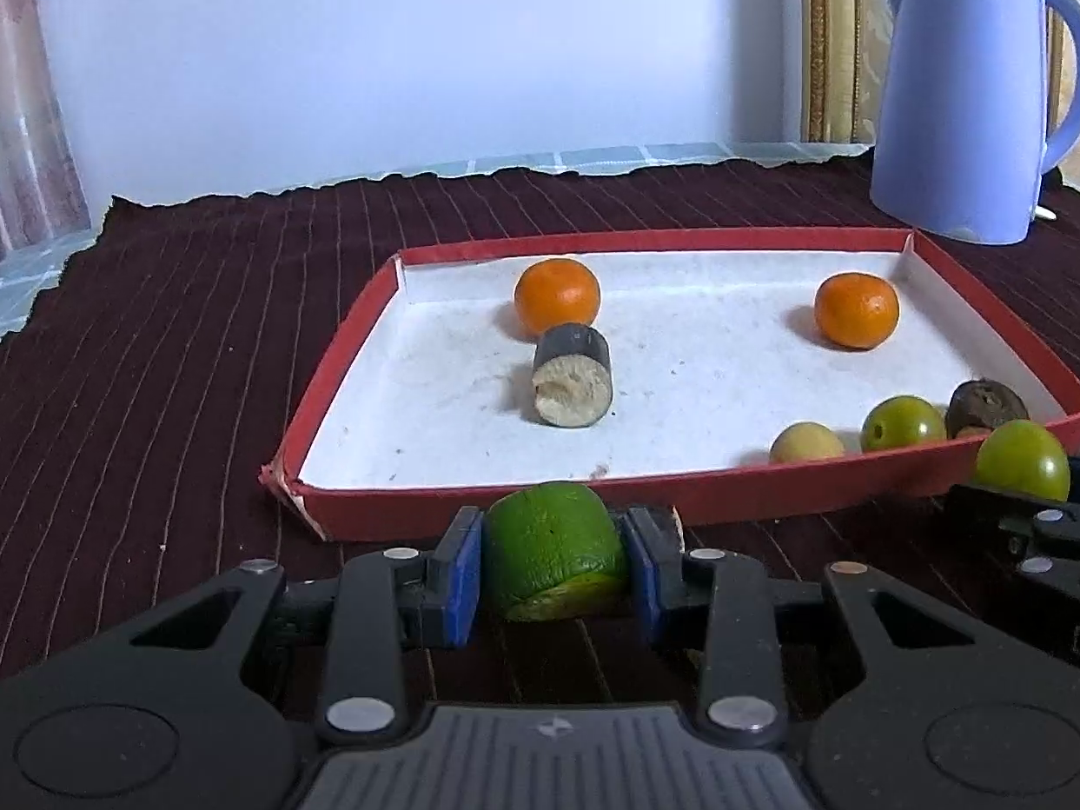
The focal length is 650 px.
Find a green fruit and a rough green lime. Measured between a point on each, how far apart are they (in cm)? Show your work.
Green fruit: pixel (902, 422), depth ≈ 21.4 cm
Rough green lime: pixel (555, 549), depth ≈ 13.0 cm
Offset in the image plane ≈ 12.8 cm
Depth offset = 21.4 - 13.0 = 8.4 cm
Distance = √(offset in the image plane² + depth offset²) = √(12.8² + 8.4²) = 15.3 cm
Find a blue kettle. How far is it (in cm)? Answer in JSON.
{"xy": [968, 93], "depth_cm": 38.8}
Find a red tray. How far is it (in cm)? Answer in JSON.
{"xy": [733, 484], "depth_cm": 20.1}
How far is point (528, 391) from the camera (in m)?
0.30
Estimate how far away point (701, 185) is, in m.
0.54
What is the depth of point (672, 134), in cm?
88.3
